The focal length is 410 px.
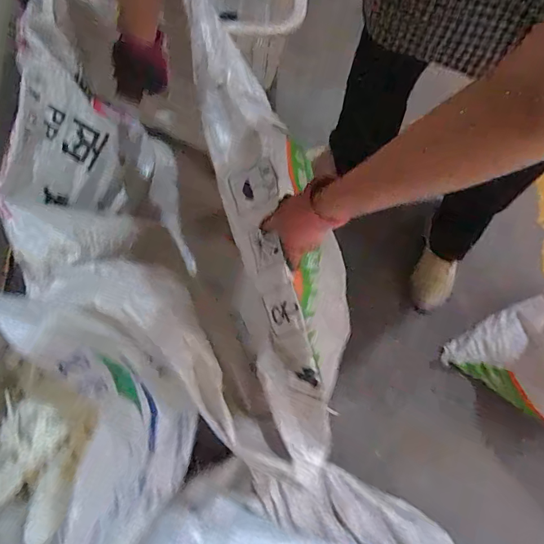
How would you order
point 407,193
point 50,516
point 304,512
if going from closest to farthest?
point 407,193
point 50,516
point 304,512

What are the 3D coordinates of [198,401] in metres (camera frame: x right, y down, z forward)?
(-0.096, 0.164, 0.534)

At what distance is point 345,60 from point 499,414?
0.942 metres

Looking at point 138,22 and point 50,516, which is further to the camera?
point 50,516

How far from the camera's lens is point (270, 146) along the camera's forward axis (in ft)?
1.889

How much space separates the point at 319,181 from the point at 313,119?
0.753 metres

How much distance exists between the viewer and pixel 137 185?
86.9 cm

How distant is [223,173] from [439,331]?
72.5cm

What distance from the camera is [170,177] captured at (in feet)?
3.010

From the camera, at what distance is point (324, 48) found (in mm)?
1086

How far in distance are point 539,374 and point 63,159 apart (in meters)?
0.961

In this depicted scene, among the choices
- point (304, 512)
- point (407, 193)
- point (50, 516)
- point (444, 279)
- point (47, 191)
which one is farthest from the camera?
point (444, 279)

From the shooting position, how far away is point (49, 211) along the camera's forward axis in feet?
2.185

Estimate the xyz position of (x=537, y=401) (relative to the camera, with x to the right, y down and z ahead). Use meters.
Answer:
(0.502, 0.240, 0.864)

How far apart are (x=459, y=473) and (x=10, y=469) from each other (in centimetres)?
87.0

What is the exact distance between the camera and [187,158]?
3.059 feet

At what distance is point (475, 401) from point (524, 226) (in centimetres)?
44.6

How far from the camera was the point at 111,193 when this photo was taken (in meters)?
0.821

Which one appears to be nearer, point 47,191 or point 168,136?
point 47,191

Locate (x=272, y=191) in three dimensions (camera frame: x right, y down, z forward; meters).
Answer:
(-0.001, -0.115, 0.574)

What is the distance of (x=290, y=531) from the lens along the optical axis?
83.5 cm

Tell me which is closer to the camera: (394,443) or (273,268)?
(273,268)

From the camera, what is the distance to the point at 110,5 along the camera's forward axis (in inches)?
25.68
